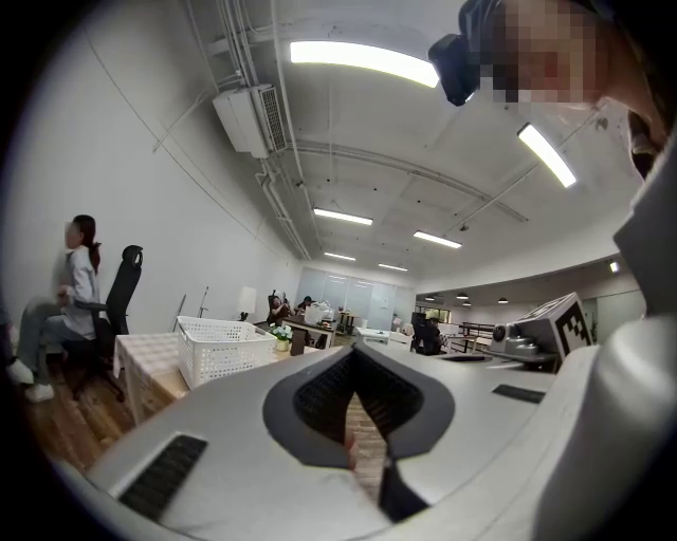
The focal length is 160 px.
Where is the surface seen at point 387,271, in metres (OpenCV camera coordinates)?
(1.369, 0.234, 5.852)

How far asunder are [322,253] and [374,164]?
4242mm

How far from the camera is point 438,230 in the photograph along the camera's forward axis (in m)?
4.020

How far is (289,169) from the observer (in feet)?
9.017

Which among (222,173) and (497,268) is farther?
(497,268)

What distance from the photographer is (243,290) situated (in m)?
0.962

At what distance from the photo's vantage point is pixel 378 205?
11.778ft

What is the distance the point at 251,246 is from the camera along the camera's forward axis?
9.657ft

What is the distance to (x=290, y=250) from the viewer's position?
5177mm

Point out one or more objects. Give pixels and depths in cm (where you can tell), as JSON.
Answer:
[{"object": "black high-backed office chair", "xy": [123, 300]}, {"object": "white plastic lattice basket", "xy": [219, 348], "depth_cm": 36.3}]

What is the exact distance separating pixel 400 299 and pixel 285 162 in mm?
5369

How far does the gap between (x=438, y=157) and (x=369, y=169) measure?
1188 mm

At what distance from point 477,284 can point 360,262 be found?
386.1cm

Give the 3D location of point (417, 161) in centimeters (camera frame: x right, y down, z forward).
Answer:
(97.8, -154.0, 201.7)

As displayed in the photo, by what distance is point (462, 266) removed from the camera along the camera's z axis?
4.061 metres

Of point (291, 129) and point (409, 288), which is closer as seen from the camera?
point (291, 129)

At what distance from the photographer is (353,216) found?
2879mm
